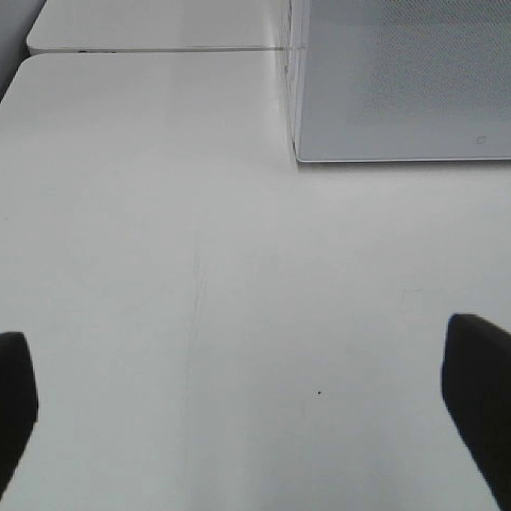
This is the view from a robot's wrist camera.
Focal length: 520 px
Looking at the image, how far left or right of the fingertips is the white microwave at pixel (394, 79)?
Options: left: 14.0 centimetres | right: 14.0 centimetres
right: 14.0 centimetres
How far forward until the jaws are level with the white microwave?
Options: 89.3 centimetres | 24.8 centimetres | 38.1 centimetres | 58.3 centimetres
38.1 centimetres
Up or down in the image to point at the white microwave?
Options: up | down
up
